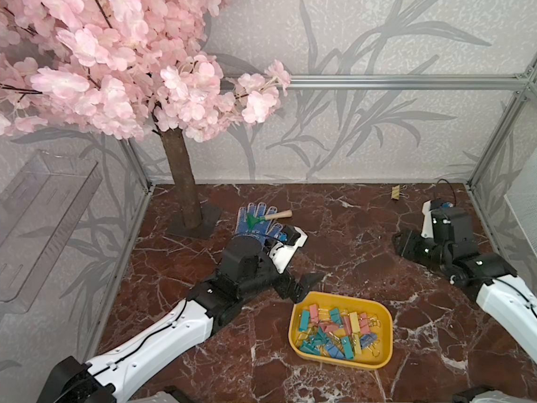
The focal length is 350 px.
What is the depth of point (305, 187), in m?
1.22
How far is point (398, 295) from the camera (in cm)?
96.0
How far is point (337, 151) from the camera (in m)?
1.18
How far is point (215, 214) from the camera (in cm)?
113.9
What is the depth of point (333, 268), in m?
1.02
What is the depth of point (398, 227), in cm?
111.1
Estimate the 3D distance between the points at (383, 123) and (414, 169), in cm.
24.2
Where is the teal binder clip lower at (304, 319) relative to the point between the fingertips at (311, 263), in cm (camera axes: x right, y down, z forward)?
-1.2, 16.1, 11.7
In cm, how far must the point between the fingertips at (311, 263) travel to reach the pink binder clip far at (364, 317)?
23.6
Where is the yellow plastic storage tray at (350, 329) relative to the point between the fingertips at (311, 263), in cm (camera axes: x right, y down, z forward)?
10.2, 18.1, 10.1
